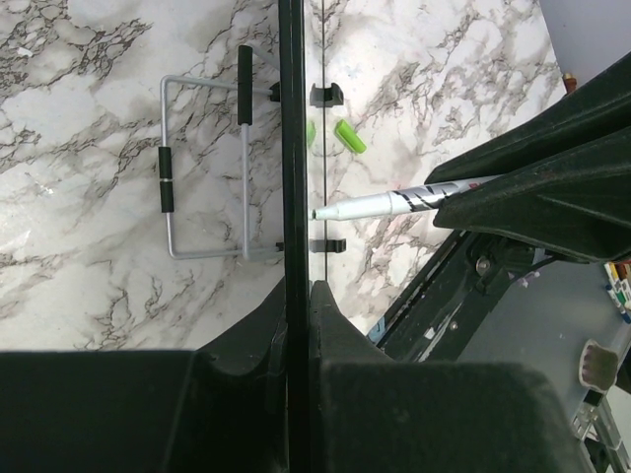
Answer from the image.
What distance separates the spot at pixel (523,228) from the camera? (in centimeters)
about 15.8 centimetres
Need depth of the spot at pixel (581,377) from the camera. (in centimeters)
about 74.9 centimetres
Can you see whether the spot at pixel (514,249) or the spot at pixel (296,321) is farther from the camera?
the spot at pixel (514,249)
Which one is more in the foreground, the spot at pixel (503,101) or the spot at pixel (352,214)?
the spot at pixel (352,214)
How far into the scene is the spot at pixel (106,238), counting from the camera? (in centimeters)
about 30.5 centimetres
